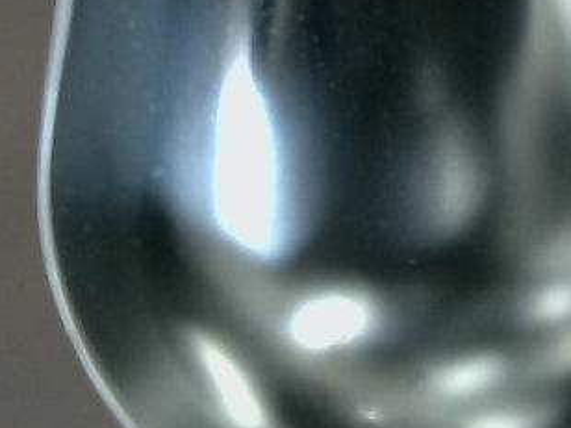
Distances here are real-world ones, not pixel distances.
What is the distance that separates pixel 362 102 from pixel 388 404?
0.044 m

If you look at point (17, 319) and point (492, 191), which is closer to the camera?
point (492, 191)

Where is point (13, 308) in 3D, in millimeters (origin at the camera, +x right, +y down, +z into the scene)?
(-90, 32, 290)

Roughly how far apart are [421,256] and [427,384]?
19 millimetres

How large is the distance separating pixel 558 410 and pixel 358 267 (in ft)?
0.116

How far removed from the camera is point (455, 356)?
0.403ft

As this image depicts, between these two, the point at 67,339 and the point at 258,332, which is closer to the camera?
the point at 258,332

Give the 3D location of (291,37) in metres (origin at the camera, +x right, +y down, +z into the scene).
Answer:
(0.001, -0.026, 0.129)

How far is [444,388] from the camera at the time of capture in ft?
0.397

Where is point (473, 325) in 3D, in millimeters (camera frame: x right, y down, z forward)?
(28, 16, 124)

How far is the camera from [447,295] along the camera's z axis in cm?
12.5

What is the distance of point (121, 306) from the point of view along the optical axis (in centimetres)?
12.4

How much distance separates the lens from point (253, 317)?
12.5cm

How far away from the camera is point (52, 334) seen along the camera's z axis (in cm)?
28.9

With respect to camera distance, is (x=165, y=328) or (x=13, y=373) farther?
(x=13, y=373)

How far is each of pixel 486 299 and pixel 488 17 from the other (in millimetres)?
42

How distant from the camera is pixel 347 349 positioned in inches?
4.86

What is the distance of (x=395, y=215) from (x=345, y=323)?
0.69 inches

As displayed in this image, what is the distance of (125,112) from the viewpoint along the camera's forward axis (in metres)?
0.129

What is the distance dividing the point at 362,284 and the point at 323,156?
0.020m

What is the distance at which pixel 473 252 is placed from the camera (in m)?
0.125
